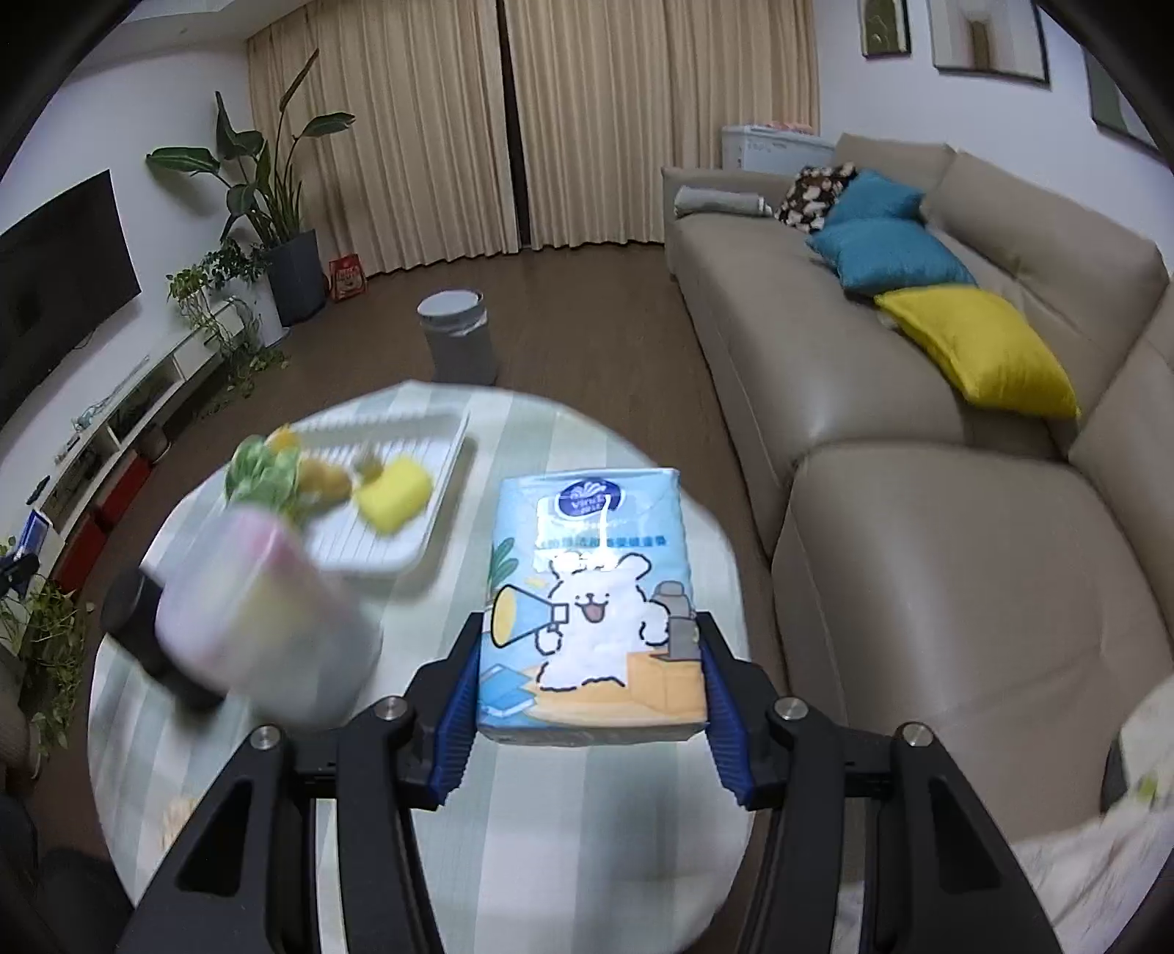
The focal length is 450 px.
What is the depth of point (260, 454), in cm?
32.3
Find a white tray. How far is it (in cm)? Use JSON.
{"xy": [340, 541], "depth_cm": 36.0}
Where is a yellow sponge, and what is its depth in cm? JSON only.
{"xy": [397, 494], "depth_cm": 36.1}
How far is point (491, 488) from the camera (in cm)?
39.4
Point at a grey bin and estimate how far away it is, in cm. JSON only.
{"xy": [454, 319], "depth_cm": 115.3}
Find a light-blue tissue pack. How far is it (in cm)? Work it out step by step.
Position in the image: (588, 641)
Edge pixels: (486, 613), (691, 601)
Size in pixels = sqrt((691 - 486)^2 + (613 - 601)^2) = 205 px
True size ≈ 5.2 cm
Depth = focal length * true size / size in pixels = 450 * 5.2 / 205 = 11.4 cm
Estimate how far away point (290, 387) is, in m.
1.580
